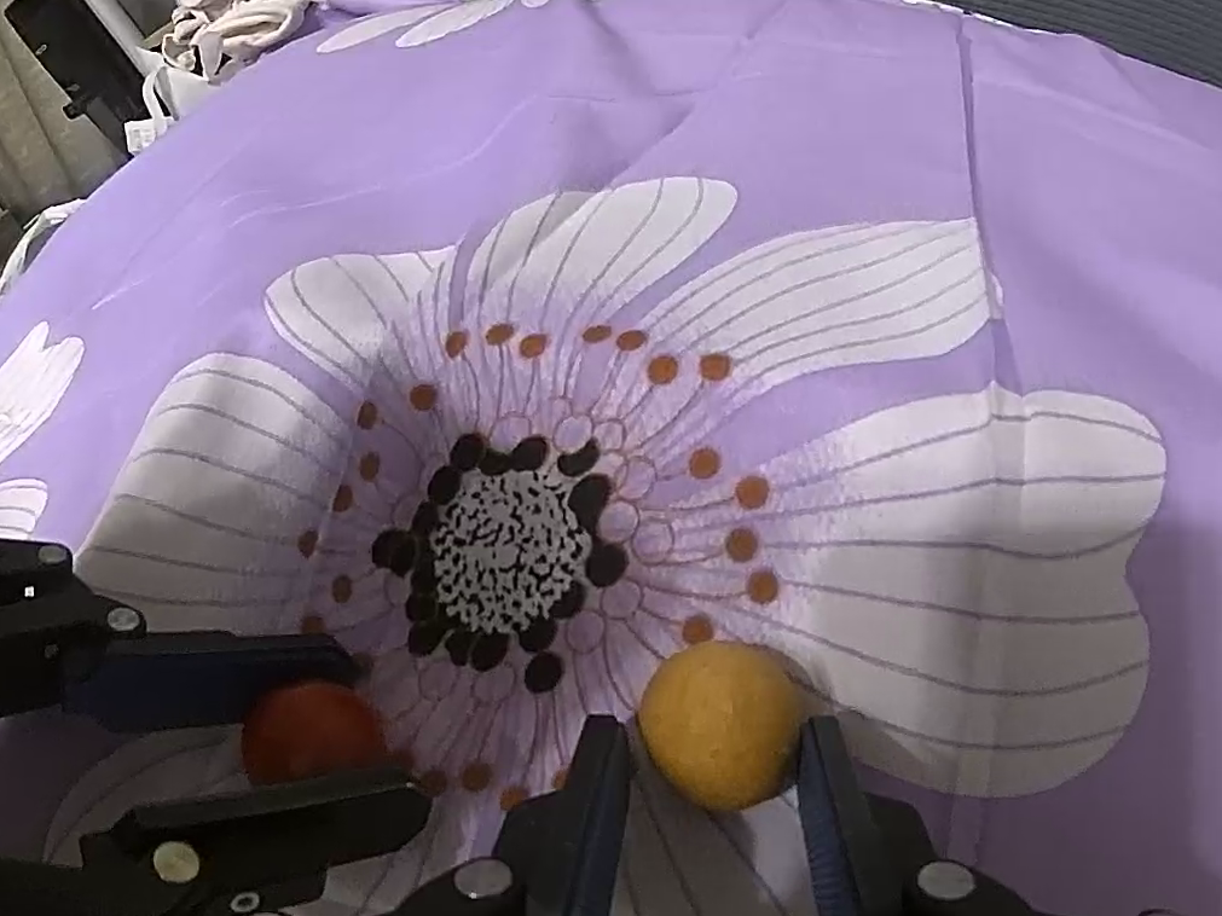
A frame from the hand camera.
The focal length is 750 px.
- Suppose a robot labels objects in order along a horizontal pass, and the red tomato @ <306, 731> gets a later label than the green-yellow fruit @ <723, 703>. Did it start at the left or right?
- Right.
- Which side of the frame, right or left, would you cut away to lose the green-yellow fruit @ <723, 703> while keeping the red tomato @ <306, 731>?
- Right.
